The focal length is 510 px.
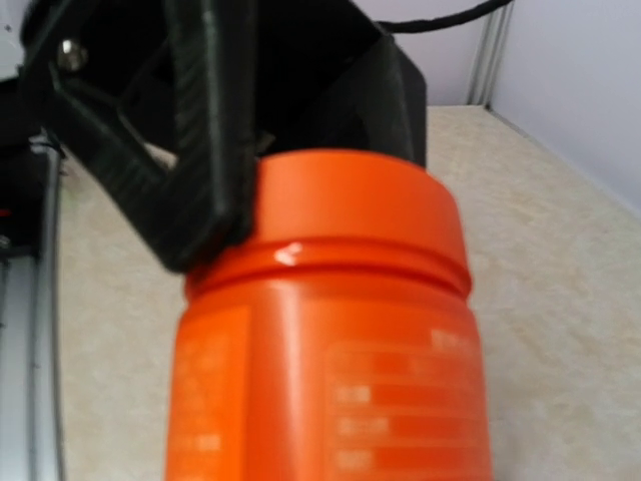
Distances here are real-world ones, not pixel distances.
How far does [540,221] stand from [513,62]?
1.367 feet

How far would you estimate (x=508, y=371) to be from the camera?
1.290 feet

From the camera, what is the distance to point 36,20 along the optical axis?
11.0 centimetres

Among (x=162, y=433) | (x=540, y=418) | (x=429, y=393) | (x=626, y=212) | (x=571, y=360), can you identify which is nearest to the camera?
(x=429, y=393)

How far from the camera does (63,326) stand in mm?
384

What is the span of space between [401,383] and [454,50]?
931mm

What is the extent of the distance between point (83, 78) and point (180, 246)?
57mm

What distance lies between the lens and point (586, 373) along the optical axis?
39.6cm

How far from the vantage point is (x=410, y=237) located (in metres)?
0.071

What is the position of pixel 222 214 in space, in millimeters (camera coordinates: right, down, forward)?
(-12, -3, 68)

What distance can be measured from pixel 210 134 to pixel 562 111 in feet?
2.767

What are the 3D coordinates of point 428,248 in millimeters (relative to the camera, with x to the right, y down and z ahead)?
(16, 1, 72)

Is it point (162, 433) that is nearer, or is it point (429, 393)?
point (429, 393)

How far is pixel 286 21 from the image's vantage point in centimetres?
12.5

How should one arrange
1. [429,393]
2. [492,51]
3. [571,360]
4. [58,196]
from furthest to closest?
[492,51]
[58,196]
[571,360]
[429,393]

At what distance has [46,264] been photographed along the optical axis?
43.8cm

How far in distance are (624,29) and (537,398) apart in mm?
564

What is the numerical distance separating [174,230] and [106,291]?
386 mm

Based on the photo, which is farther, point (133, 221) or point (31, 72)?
point (31, 72)

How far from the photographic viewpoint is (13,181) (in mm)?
469

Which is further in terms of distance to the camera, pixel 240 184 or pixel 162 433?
pixel 162 433

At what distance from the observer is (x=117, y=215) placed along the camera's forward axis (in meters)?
0.511

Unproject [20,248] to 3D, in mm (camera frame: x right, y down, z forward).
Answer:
(-276, 7, 439)
